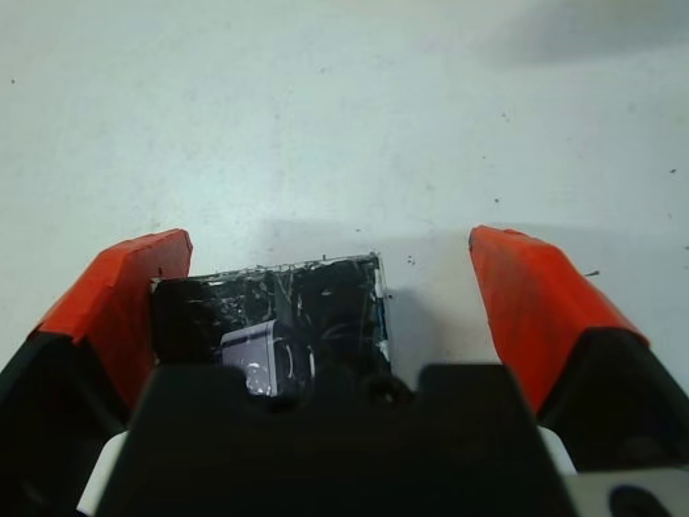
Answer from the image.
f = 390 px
Depth comparison between the point at (126, 112) and the point at (282, 173): which is farther?

The point at (126, 112)

Find the distance between the point at (466, 152) and the camera. I need it in cm.

12.9 centimetres

What's the depth of the point at (356, 204) in this frame in cm?

13.4 centimetres

